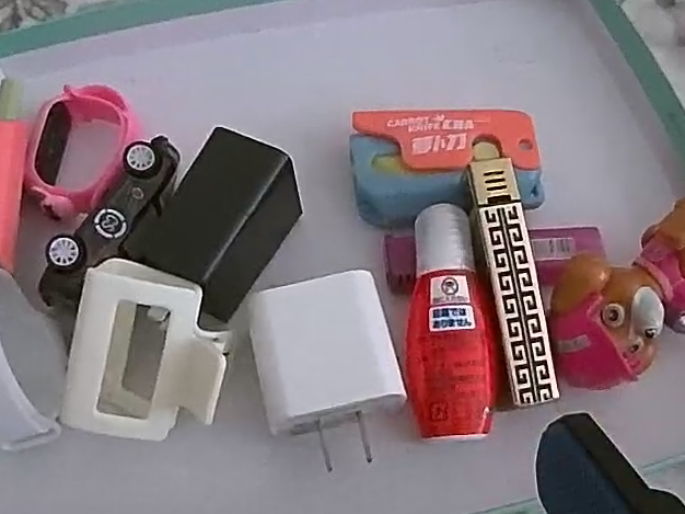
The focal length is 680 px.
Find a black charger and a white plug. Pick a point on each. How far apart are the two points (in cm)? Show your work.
Black charger: pixel (230, 218), depth ~ 21.0 cm
White plug: pixel (325, 367), depth ~ 19.2 cm
Offset across the image ~ 5.2 cm
Depth offset = 21.0 - 19.2 = 1.8 cm
Total distance = sqrt(offset across the image**2 + depth offset**2) = sqrt(5.2**2 + 1.8**2) = 5.5 cm
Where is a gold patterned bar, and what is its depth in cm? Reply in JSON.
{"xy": [512, 300], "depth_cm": 19.4}
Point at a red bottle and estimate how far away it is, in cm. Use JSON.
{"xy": [445, 347], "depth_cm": 19.3}
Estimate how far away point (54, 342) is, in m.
0.237
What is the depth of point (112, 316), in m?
0.192
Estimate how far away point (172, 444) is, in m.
0.212
